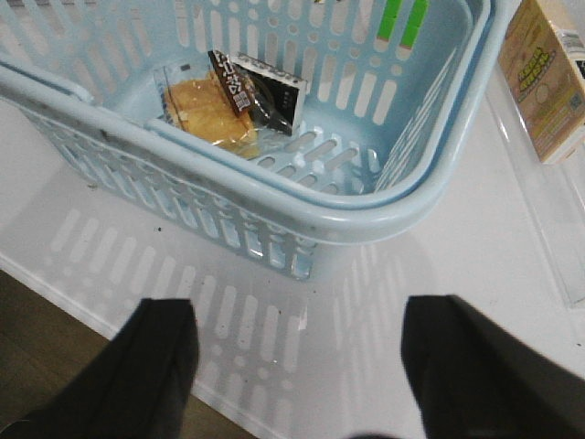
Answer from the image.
more remote of the point at x=267, y=259 and the point at x=80, y=397: point at x=267, y=259
more remote of the point at x=297, y=46 and the point at x=160, y=59: point at x=160, y=59
more remote of the point at x=460, y=322 and the point at x=443, y=248: point at x=443, y=248
